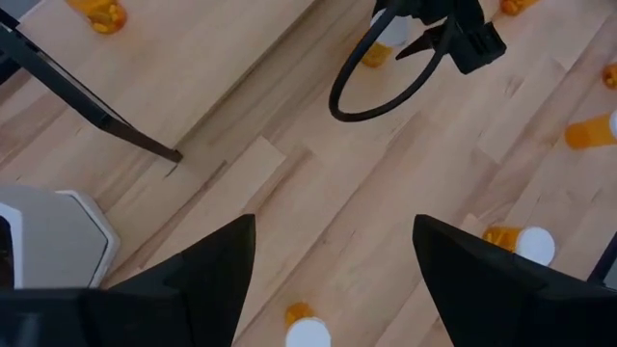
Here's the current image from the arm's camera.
The spot at pixel (x=544, y=66) to the spot at pixel (x=428, y=317), how far, in mm? Tell me briefly. -> Around 396 millimeters, point to point.
Tell me the distance from the viewpoint to the spot at pixel (x=182, y=82). I need it in mm. Tell me briefly. -> I'd say 330 millimeters.
How far into the scene is the spot at pixel (x=550, y=85), counting from the camera, in mm? Tell me briefly. -> About 452 millimeters.
Give the 3D distance separating the spot at pixel (x=182, y=82) and the spot at pixel (x=550, y=85). I need it in mm. Tell me briefly. -> ~504 millimeters
